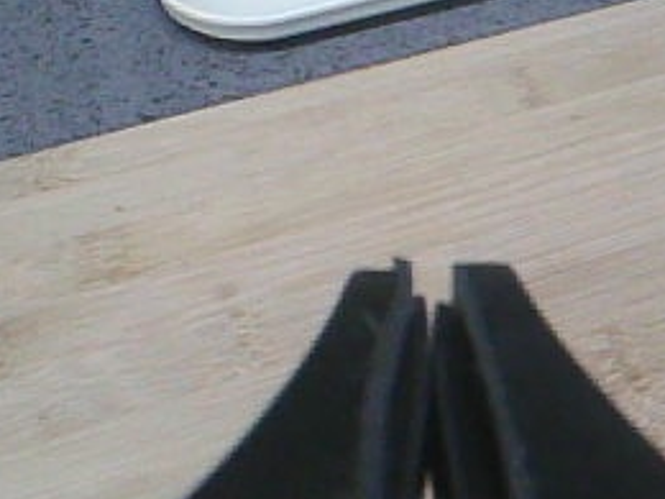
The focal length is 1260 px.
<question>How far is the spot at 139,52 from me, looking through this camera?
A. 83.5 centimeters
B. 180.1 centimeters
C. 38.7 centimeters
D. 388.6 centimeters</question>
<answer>C</answer>
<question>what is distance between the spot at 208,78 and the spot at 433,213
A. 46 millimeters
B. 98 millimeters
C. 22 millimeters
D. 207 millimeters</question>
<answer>B</answer>
